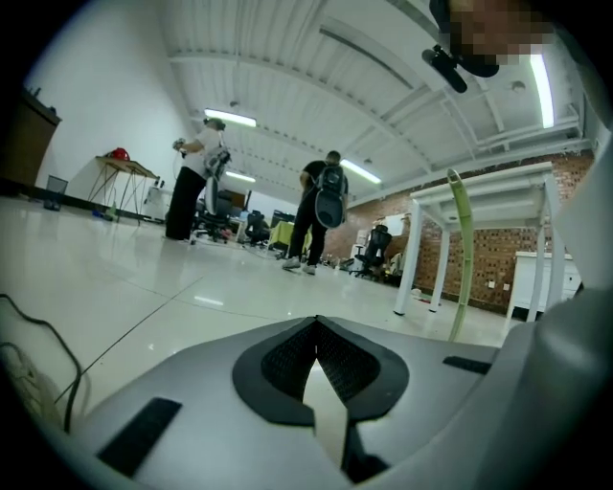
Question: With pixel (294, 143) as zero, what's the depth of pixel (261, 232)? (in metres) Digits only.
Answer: 1.28

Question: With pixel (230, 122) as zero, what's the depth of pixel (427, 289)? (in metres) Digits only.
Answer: -0.42

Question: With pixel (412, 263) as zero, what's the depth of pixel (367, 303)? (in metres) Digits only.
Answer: 0.14

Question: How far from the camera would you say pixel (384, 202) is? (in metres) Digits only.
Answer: 3.77

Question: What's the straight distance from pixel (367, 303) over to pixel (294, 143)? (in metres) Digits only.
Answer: 3.73

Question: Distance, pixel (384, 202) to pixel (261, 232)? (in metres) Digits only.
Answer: 3.75

